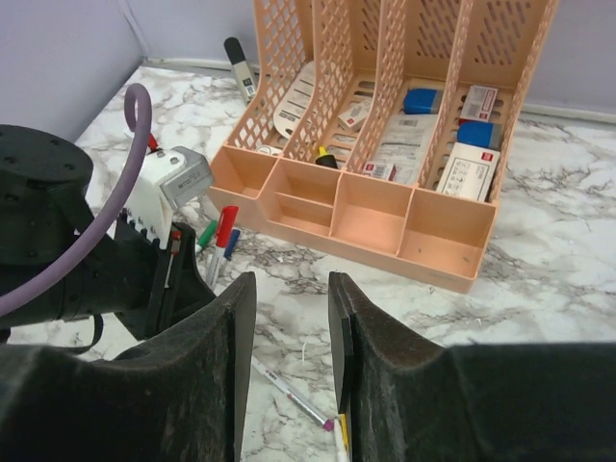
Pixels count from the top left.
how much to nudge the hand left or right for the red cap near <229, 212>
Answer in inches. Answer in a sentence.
The sideways correction needed to align the end effector with the red cap near <229, 212> is 2.6 inches to the left.
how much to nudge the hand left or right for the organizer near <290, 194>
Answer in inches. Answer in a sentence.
The sideways correction needed to align the end effector with the organizer near <290, 194> is 0.6 inches to the left.
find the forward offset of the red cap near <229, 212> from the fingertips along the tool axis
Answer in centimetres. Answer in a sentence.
Along where the gripper points, the separation between its tips and the red cap near <229, 212> is 16.1 centimetres.
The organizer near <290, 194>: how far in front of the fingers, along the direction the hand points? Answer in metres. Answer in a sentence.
In the pointing direction, the distance still to close between the jaws and the organizer near <290, 194> is 0.272 metres.
